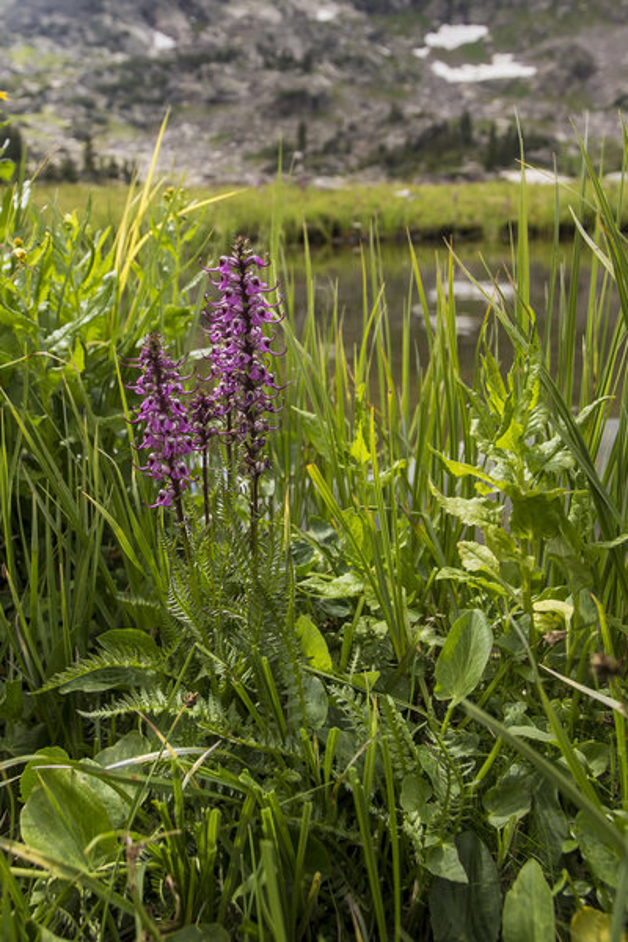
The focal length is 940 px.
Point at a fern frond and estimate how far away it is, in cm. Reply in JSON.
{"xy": [105, 666], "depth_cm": 56.6}
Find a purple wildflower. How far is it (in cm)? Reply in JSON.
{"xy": [242, 352], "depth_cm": 56.8}
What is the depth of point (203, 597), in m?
0.569
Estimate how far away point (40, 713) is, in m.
0.596
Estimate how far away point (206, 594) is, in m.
0.571
